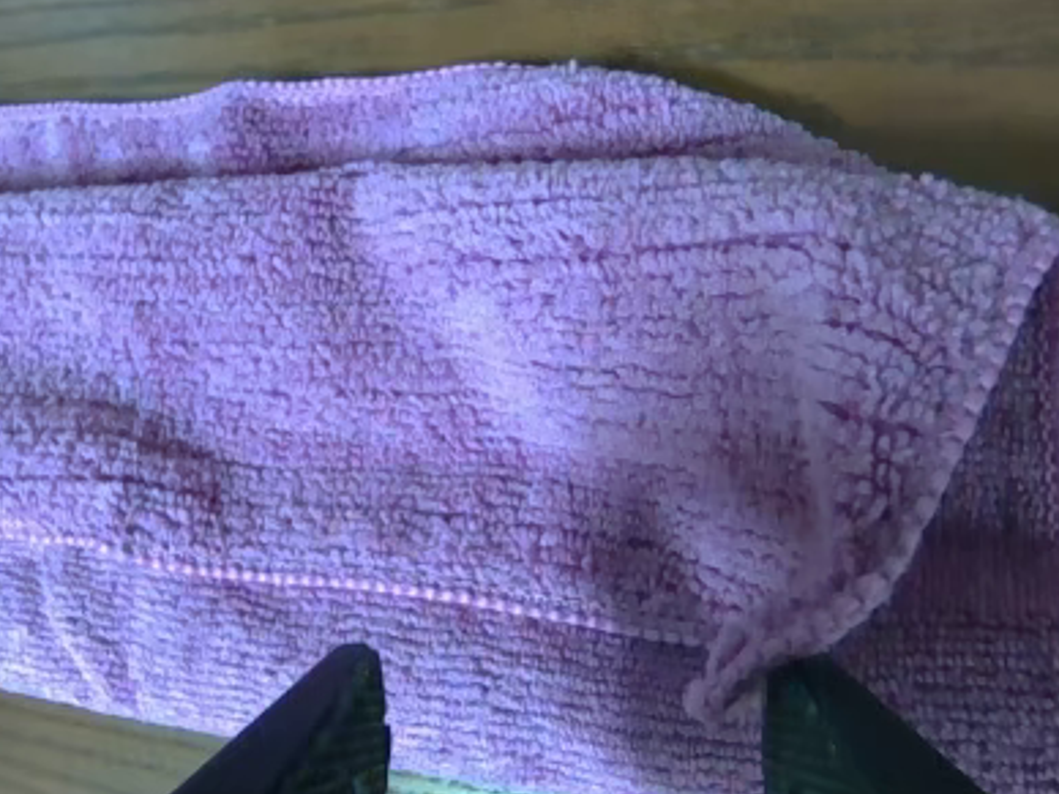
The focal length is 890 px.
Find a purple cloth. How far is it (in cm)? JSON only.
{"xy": [489, 369], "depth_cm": 13.2}
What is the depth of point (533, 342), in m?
0.128
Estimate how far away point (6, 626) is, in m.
0.165
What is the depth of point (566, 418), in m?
0.127
